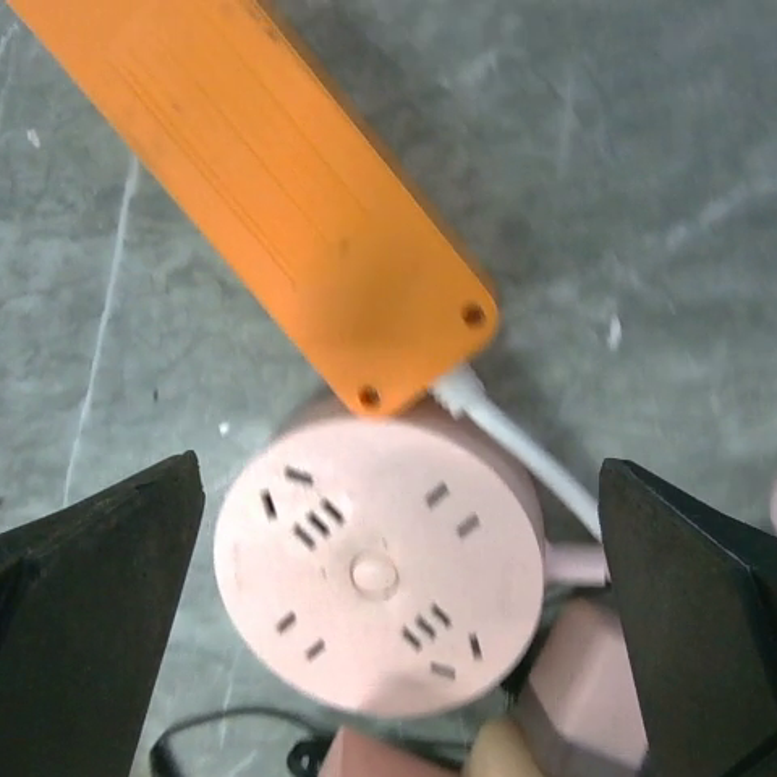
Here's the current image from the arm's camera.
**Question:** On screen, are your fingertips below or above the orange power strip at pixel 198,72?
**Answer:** The fingertips appear below the orange power strip at pixel 198,72 in the image.

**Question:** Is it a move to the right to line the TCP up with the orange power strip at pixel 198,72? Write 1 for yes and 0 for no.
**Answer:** 0

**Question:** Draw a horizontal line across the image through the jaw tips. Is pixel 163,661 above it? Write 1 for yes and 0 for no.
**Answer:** 0.

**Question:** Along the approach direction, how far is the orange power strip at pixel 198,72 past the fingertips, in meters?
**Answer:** 0.087 m more.

